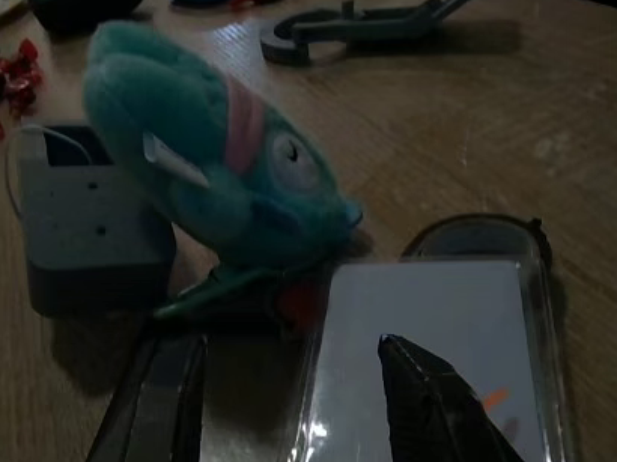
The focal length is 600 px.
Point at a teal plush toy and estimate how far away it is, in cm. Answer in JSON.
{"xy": [218, 149], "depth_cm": 18.4}
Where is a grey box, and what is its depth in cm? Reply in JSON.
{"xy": [83, 226], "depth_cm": 20.8}
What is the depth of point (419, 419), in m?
0.09
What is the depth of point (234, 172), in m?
0.19
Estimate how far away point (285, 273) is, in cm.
20.9
